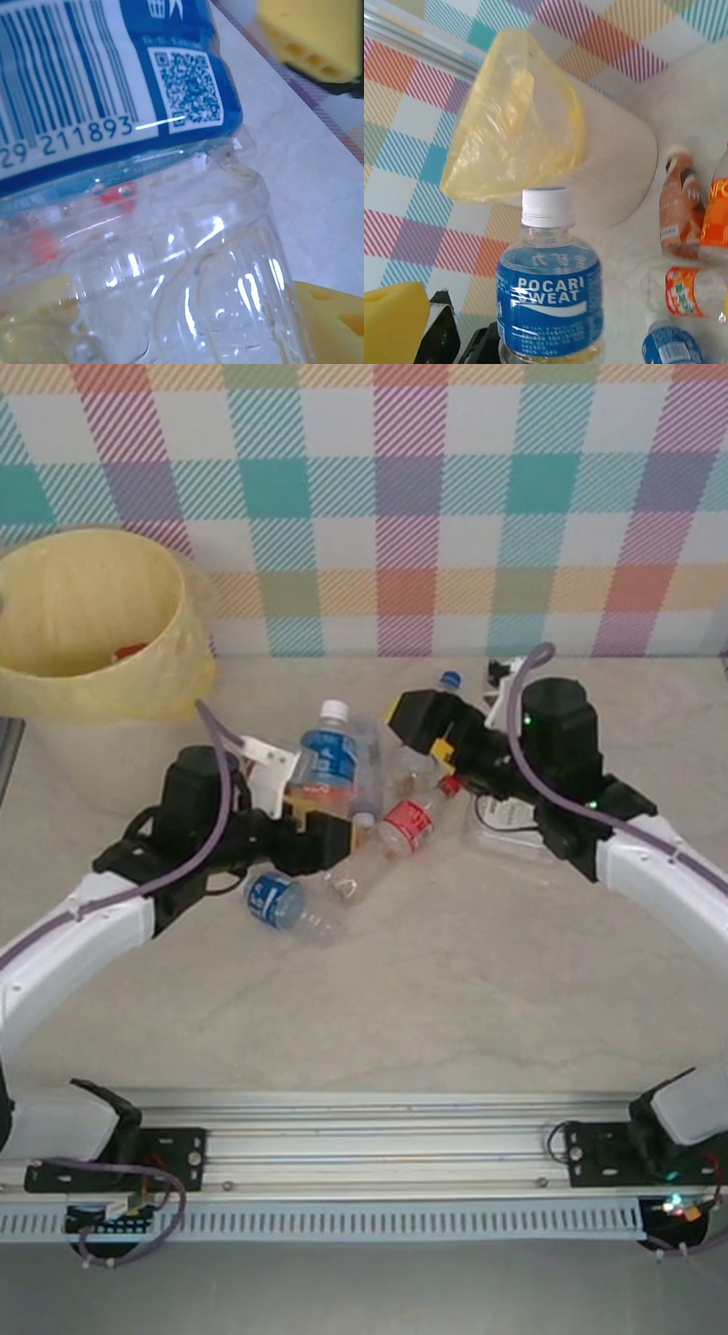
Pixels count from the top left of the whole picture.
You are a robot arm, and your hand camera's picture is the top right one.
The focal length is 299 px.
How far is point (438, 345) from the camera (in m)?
0.191
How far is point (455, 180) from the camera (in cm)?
39.1
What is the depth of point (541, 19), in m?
0.528
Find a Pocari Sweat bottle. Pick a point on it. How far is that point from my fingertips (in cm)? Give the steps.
Where the fingertips would meet: at (575, 295), depth ≈ 9.3 cm
Pocari Sweat bottle: at (550, 302), depth ≈ 15.3 cm
Ahead = object depth − fingertip depth = 15.3 − 9.3 = 6.0 cm
Right of the fingertips ≈ -1.2 cm
Down from the fingertips ≈ 2.7 cm
Straight-line distance = √(ahead² + right² + down²) = √(6.0² + (-1.2)² + 2.7²) = 6.7 cm
